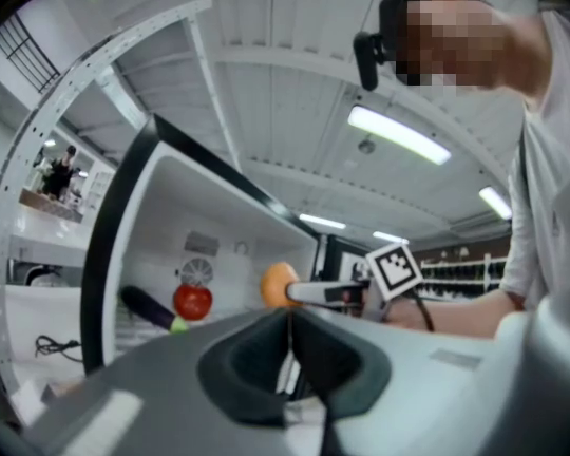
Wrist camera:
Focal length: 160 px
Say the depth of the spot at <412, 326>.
16.8 cm.
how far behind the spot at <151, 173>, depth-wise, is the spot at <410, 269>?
6.0 cm.
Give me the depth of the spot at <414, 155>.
171.8 cm.
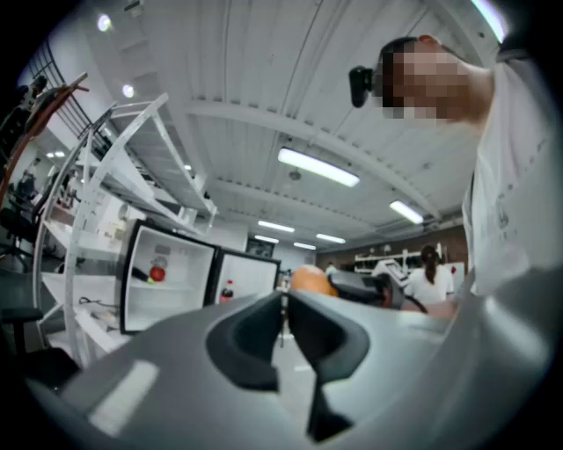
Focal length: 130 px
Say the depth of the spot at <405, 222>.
305.2 cm.
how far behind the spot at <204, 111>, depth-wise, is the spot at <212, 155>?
101.3 cm.
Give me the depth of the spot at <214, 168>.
255.1 cm.
